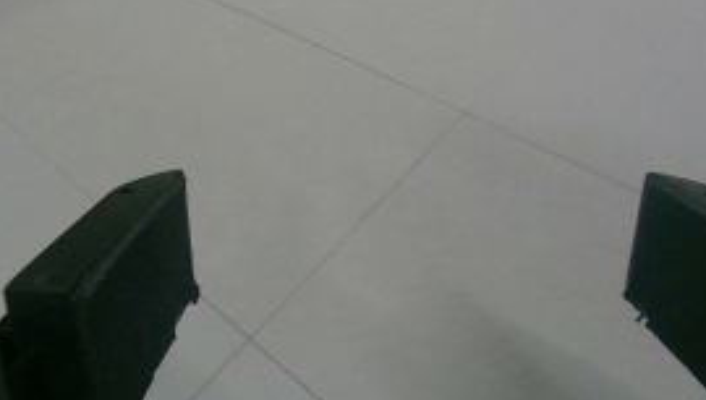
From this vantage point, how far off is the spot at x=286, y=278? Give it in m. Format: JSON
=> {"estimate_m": 0.154}
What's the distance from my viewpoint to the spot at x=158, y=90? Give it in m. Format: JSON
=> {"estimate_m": 0.208}
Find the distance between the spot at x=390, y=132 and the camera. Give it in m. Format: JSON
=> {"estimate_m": 0.179}
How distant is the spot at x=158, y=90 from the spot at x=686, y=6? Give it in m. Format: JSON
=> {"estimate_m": 0.191}
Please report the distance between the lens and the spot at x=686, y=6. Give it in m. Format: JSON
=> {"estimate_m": 0.193}
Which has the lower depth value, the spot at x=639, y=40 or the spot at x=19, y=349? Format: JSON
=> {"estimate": "spot at x=19, y=349"}
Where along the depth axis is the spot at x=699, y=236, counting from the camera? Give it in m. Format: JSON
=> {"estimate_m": 0.081}
